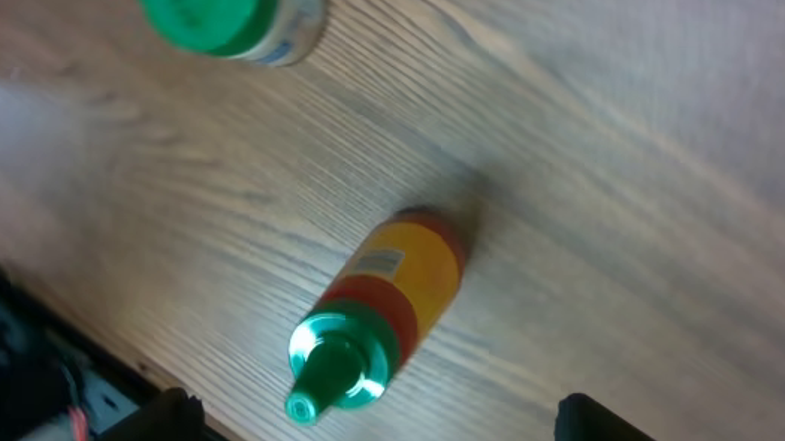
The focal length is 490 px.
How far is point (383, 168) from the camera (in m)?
0.313
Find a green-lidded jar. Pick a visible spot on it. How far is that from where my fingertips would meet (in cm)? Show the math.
Where the fingertips would meet: pixel (387, 416), depth ≈ 9.5 cm
Green-lidded jar: pixel (241, 15), depth ≈ 22.7 cm
Forward = object depth − fingertip depth = 22.7 − 9.5 = 13.2 cm
Right of the fingertips ≈ -6.9 cm
Down from the fingertips ≈ -14.0 cm
Distance = √(forward² + right² + down²) = √(13.2² + (-6.9)² + (-14.0)²) = 20.4 cm
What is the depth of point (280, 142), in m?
0.327
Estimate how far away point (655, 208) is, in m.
0.276
